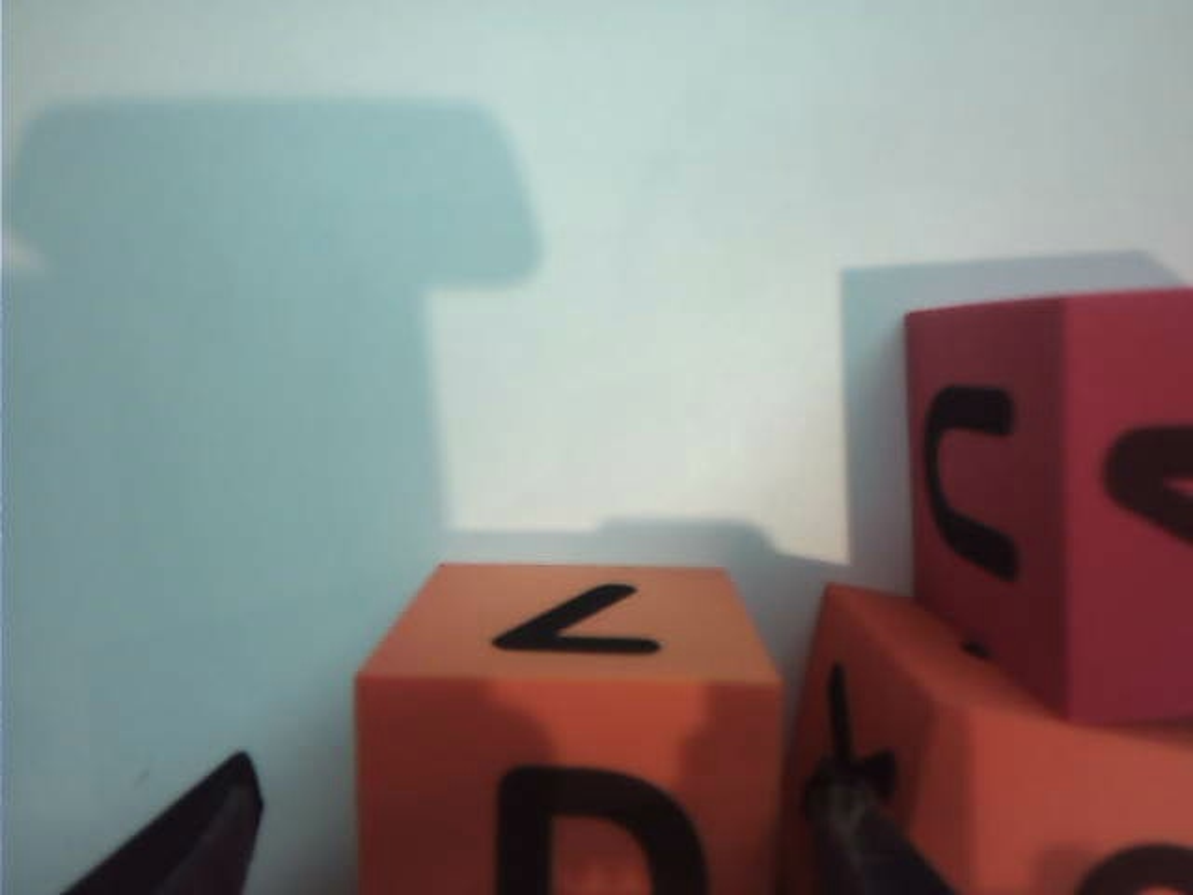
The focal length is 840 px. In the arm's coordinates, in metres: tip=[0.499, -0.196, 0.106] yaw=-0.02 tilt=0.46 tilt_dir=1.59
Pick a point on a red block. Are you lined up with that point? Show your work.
Red block: at (1050, 409)
Going straight down, the gripper lands at: (533, 773)
Gap right in the image ≈ 0.059 m
Gap up in the image ≈ 0.043 m
Image right, in the arm's axes = (cos(yaw), sin(yaw)) = (cos(-0.02), sin(-0.02)) = (1.000, -0.020)
Image up, in the arm's axes = (-sin(yaw), cos(yaw)) = (0.020, 1.000)
Move = gap right · image right + gap up · image up = 0.059 · (1.000, -0.020) + 0.043 · (0.020, 1.000) = (0.060, 0.042) m
Goal = tip + move = (0.499, -0.196) + (0.060, 0.042) = (0.559, -0.154) m
Length of the move = √(0.060² + 0.042²) = 0.073 m
Lined up (within 0.02 m)? 0.073 ≥ 0.02, so no
